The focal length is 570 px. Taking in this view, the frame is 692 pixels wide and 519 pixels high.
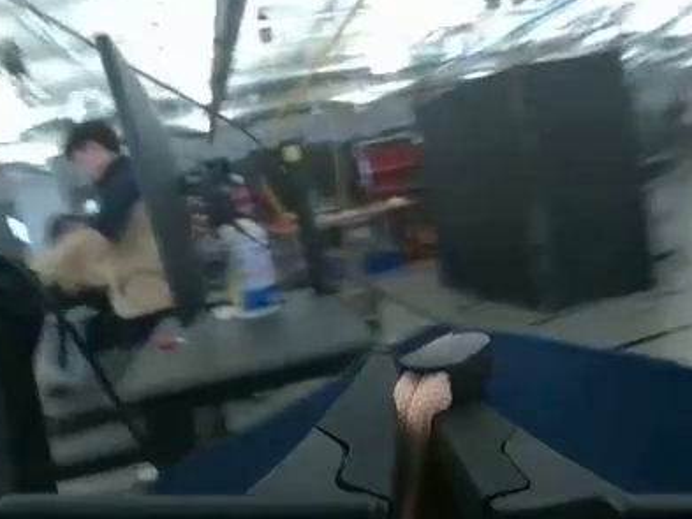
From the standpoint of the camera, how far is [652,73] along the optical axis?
3642 millimetres

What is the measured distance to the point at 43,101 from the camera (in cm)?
352.7

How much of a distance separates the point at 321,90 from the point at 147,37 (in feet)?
3.672

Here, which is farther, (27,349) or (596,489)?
(27,349)

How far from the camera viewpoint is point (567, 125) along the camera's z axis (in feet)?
9.150

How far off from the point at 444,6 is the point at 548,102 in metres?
1.213

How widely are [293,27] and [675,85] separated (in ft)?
7.986

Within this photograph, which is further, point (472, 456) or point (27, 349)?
point (27, 349)

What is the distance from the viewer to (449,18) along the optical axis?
359.7cm

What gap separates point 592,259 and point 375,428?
120.03 inches

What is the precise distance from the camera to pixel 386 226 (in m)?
3.502

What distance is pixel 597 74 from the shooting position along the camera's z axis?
282.5cm

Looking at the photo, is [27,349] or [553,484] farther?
[27,349]

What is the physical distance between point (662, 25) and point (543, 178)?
1.694m

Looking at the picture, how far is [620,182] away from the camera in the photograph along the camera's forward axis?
289.1 cm

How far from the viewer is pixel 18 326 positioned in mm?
452

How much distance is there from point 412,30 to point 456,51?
12.10 inches

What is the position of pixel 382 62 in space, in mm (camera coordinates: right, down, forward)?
(230, -1230, 3621)

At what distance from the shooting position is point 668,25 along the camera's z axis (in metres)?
3.587

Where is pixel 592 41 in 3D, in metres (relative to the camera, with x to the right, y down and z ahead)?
(1.542, -1.366, 3.622)

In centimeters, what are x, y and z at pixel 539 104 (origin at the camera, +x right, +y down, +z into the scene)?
(91.7, -73.3, 273.6)
